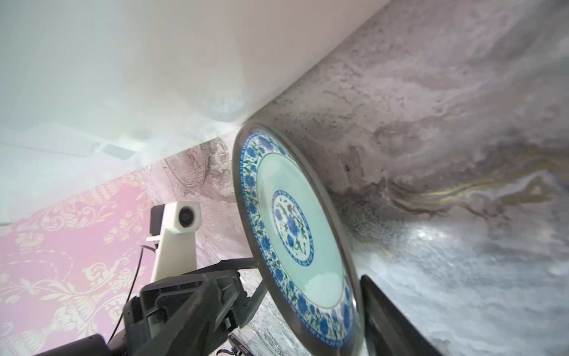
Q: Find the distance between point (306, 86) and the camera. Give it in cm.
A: Its depth is about 11 centimetres.
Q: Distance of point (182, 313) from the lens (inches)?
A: 3 inches or so.
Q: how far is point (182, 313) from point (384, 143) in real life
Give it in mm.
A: Close to 107 millimetres.
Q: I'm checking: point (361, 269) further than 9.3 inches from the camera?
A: no
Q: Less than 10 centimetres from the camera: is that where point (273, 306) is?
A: no
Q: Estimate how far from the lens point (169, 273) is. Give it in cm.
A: Looks like 20 centimetres.
